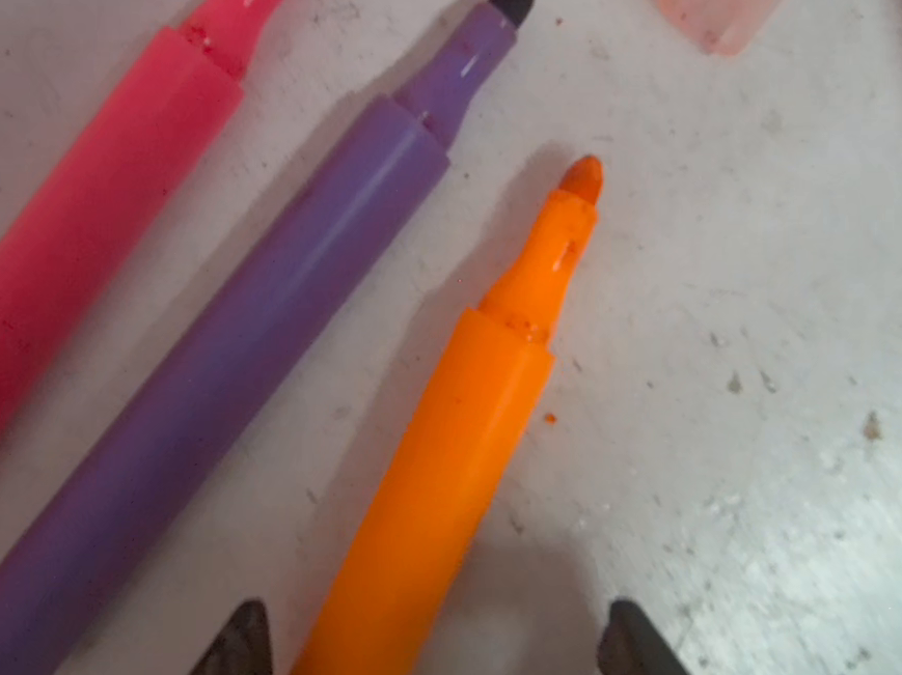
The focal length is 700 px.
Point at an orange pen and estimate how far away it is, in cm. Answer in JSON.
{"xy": [457, 437], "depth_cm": 9.3}
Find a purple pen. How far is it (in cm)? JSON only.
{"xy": [208, 354], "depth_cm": 9.7}
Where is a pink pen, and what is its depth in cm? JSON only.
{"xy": [16, 333], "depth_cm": 10.0}
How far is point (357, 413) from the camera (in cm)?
10.7
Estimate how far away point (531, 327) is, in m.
0.09
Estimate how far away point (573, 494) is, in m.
0.10
